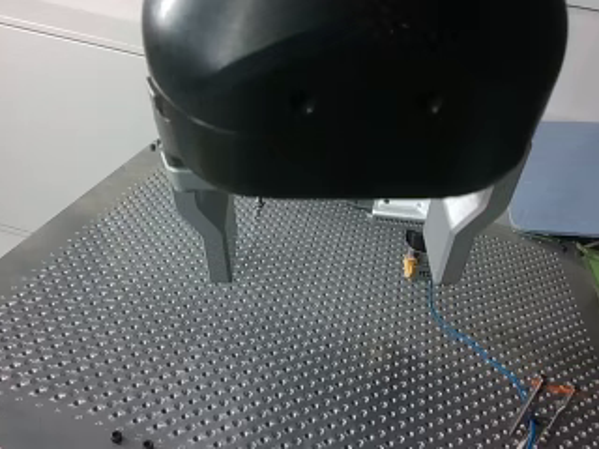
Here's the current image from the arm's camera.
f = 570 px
Along the camera's viewing axis, the spot at (558, 311) is 33 inches out.
Of the two, the spot at (10, 57) and the spot at (283, 255), the farther is the spot at (10, 57).
From the lens, the spot at (564, 421) is about 25 inches away.
The additional distance from the camera to the spot at (306, 231), beyond the spot at (279, 376), is 11 inches.
The camera is separated from the spot at (528, 202) by 44 inches.
